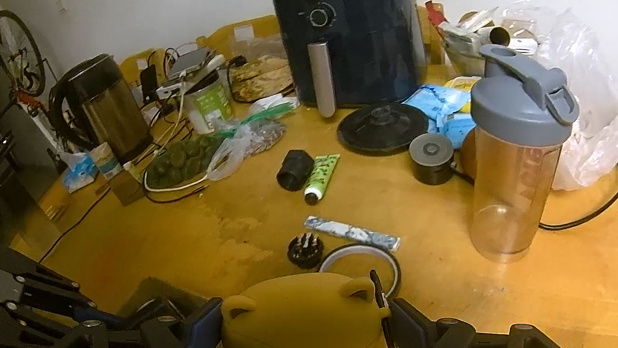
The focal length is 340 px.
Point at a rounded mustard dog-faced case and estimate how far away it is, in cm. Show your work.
Position in the image: (303, 333)
Edges: (221, 338), (382, 319)
Span in the image = √((382 − 221)² + (338 − 319)²) = 162 px
Physical span ≈ 5.5 cm
Depth = focal length × physical span ÷ span in the image = 340 × 5.5 ÷ 162 = 11.5 cm
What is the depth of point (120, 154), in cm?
52.7
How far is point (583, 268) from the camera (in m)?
0.249
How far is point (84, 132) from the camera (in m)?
0.471
